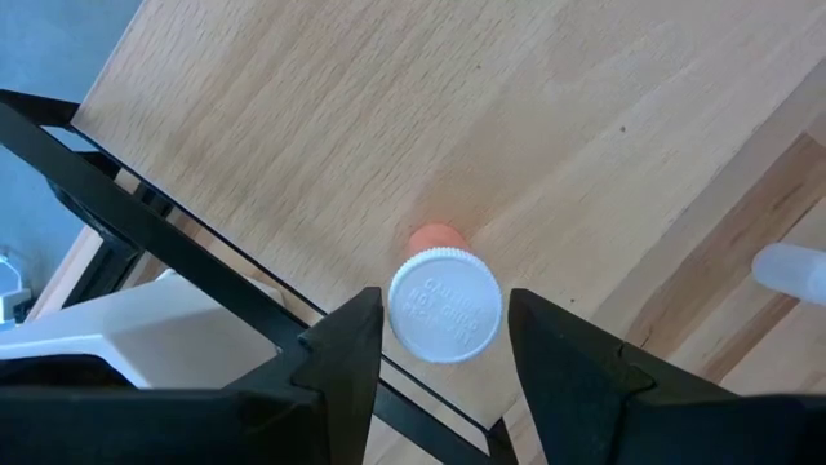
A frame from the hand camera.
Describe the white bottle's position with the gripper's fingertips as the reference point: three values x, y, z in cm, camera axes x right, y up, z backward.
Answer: [23.8, -0.1, -16.6]
